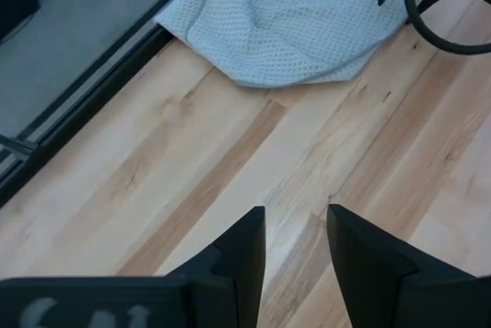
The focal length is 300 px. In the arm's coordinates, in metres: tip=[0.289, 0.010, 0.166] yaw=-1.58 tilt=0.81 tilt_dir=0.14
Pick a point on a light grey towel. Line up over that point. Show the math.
Light grey towel: pixel (279, 44)
Spot straight below the gripper: (309, 272)
Gap right in the image ≈ -0.021 m
Gap up in the image ≈ 0.275 m
Image right, in the arm's axes = (cos(yaw), sin(yaw)) = (cos(-1.58), sin(-1.58)) = (-0.009, -1.000)
Image up, in the arm's axes = (-sin(yaw), cos(yaw)) = (1.000, -0.009)
Move = gap right × image right + gap up × image up = -0.021 × (-0.009, -1.000) + 0.275 × (1.000, -0.009) = (0.275, 0.019) m
Goal = tip + move = (0.289, 0.010) + (0.275, 0.019) = (0.564, 0.029) m
Length of the move = √(0.275² + 0.019²) = 0.276 m
Lined up before the move (within 0.02 m)? 0.276 ≥ 0.02, so no
